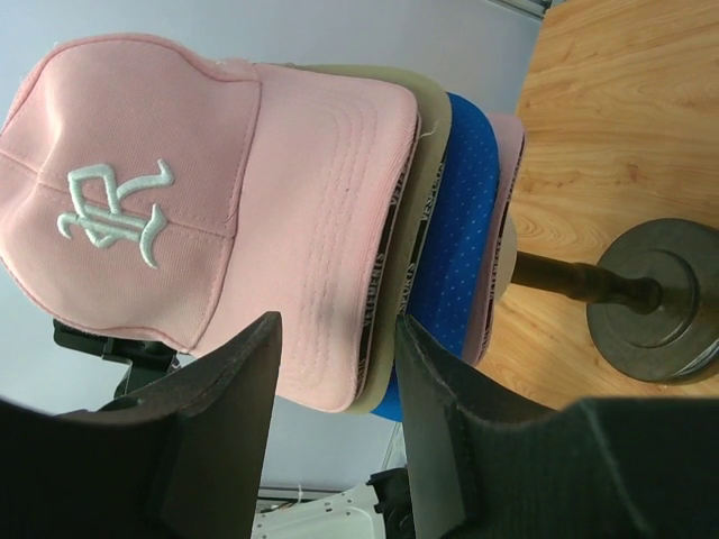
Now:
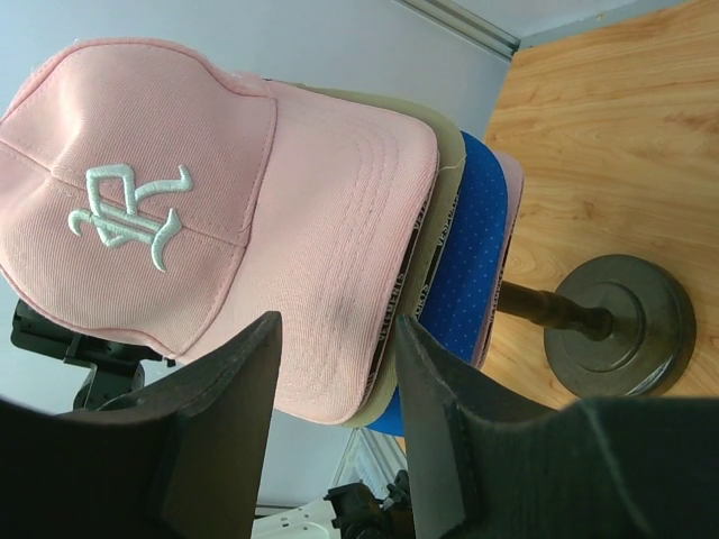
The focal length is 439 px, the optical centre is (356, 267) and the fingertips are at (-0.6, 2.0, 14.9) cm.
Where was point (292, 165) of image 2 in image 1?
[273, 148]
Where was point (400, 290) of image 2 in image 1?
[381, 271]
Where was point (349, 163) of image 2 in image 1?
[328, 140]
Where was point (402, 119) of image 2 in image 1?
[385, 88]
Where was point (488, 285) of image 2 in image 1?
[476, 258]
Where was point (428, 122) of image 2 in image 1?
[411, 88]
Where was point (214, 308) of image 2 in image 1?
[212, 301]
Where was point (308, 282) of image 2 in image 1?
[293, 269]
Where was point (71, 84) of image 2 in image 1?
[52, 88]
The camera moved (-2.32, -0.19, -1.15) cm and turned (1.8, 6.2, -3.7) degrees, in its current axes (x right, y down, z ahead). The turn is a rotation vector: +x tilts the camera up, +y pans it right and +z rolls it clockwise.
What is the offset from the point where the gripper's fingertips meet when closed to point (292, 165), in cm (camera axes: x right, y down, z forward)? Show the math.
Same point in image 1: (273, 148)
Lens distortion: small
With the camera's turn undone = (273, 148) rotated by (-1.8, -6.2, 3.7) degrees = (231, 153)
Shift in x = 231 - 292 = -61 px
Pixels from centre = 231 - 356 = -125 px
Depth = (focal length * move right - pixels from centre * move ahead) / shift = (439 * (-2.32) - (-125) * (-1.15)) / (-61) = (-1018.48 - 143.75) / (-61) = -1162.23 / (-61) = 19.1 cm
Right of the camera = (x - centre x) * depth / focal length = (292 - 356) * 19.1 / 439 = -2.8 cm
Down from the camera = (y - centre y) * depth / focal length = (165 - 267) * 19.1 / 439 = -4.4 cm
Offset = (right, down, depth) - fingertips = (-2.8, -4.4, 19.1) - (-0.6, 2.0, 14.9) = (-2.2, -6.4, 4.2) cm
Would the fingertips close on that exact spot? no
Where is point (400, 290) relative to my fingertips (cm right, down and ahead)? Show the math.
Same point in image 1: (381, 271)
Lens distortion: small
With the camera's turn undone = (381, 271) rotated by (-1.8, -6.2, 3.7) degrees = (333, 285)
Shift in x = 333 - 400 = -67 px
Pixels from centre = 333 - 356 = -23 px
Depth = (focal length * move right - pixels from centre * move ahead) / shift = (439 * (-2.32) - (-23) * (-1.15)) / (-67) = (-1018.48 - 26.45) / (-67) = -1044.93 / (-67) = 15.6 cm
Right of the camera = (x - centre x) * depth / focal length = (400 - 356) * 15.6 / 439 = 1.6 cm
Down from the camera = (y - centre y) * depth / focal length = (290 - 267) * 15.6 / 439 = 0.8 cm
Offset = (right, down, depth) - fingertips = (1.6, 0.8, 15.6) - (-0.6, 2.0, 14.9) = (2.2, -1.2, 0.7) cm
Would the fingertips close on that exact spot? maybe
